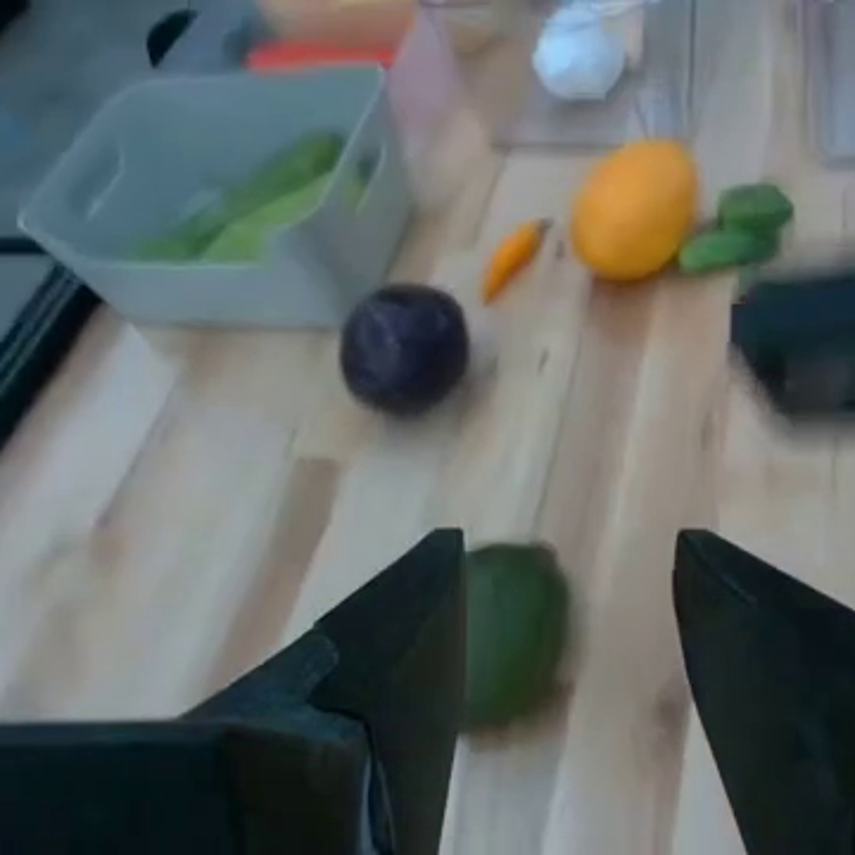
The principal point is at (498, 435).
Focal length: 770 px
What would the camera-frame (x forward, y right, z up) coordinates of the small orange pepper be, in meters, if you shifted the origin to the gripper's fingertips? (0.316, -0.001, 0.120)
